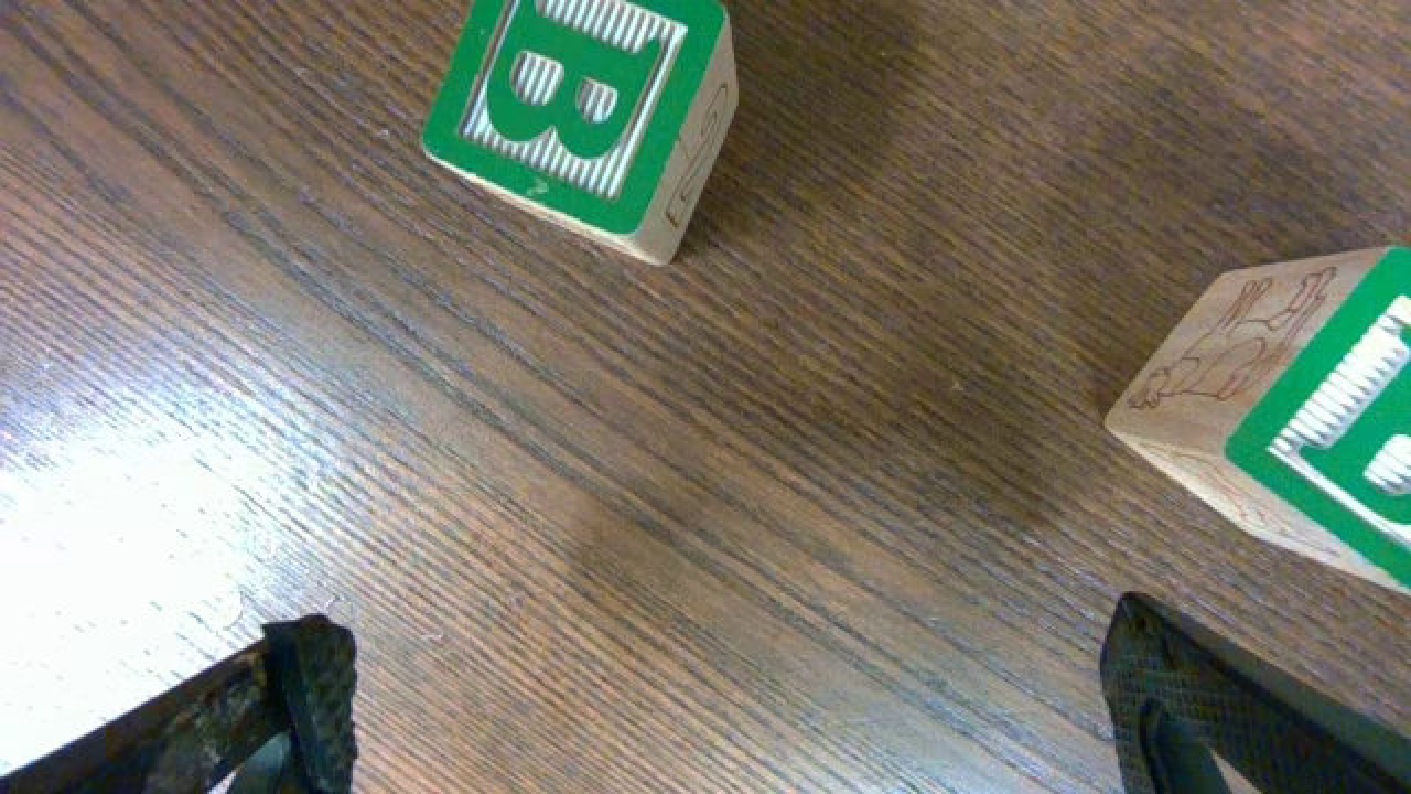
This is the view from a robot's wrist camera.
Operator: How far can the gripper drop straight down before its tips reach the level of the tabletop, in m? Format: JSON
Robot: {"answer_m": 0.028}
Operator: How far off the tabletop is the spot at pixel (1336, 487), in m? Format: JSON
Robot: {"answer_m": 0.037}
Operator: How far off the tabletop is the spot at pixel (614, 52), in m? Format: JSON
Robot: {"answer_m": 0.029}
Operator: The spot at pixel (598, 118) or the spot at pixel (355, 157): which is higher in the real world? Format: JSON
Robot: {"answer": "spot at pixel (598, 118)"}
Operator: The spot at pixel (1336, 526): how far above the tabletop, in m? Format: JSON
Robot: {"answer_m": 0.037}
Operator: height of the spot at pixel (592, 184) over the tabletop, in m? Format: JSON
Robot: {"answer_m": 0.030}
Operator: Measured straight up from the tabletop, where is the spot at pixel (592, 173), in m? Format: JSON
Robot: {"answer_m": 0.030}
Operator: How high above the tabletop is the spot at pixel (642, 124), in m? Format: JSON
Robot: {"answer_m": 0.029}
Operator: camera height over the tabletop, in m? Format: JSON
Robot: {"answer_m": 0.121}
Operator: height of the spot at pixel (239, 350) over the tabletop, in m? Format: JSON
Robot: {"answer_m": 0.000}
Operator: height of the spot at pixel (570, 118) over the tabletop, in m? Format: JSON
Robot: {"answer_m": 0.030}
